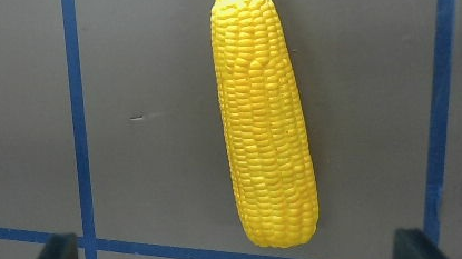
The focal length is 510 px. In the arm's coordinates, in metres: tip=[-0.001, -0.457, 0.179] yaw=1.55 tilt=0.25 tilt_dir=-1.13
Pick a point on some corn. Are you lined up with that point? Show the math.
Corn: at (258, 96)
Spot straight below the gripper: (266, 109)
Error right in the picture ~ -0.005 m
Error up in the picture ~ 0.007 m
Picture right, in the arm's axes = (cos(yaw), sin(yaw)) = (cos(1.55), sin(1.55)) = (0.021, 1.000)
Picture up, in the arm's axes = (-sin(yaw), cos(yaw)) = (-1.000, 0.021)
Move = error right * picture right + error up * picture up = -0.005 * (0.021, 1.000) + 0.007 * (-1.000, 0.021) = (-0.007, -0.005) m
Target = tip + move = (-0.001, -0.457) + (-0.007, -0.005) = (-0.008, -0.462) m
Distance to move = sqrt((-0.007)**2 + (-0.005)**2) = 0.009 m
Lined up (within 0.02 m)? 0.009 < 0.02, so yes
